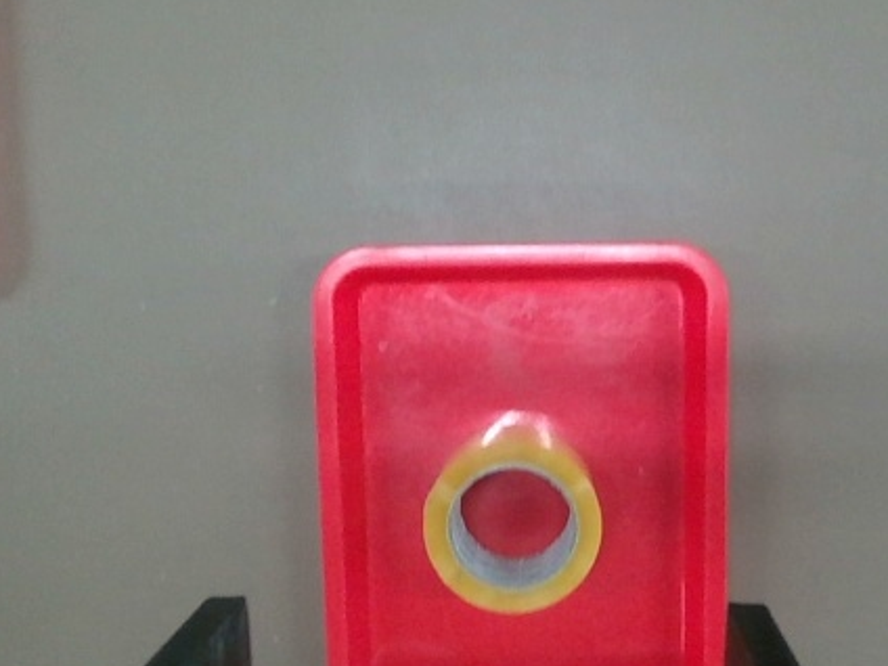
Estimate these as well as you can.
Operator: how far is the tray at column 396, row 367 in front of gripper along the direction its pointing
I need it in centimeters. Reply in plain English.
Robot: The approach depth from the fingertips to the tray at column 396, row 367 is about 38.5cm.
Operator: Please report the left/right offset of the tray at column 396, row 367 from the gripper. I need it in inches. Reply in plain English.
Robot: The sideways correction needed to align the end effector with the tray at column 396, row 367 is 3.5in to the left.
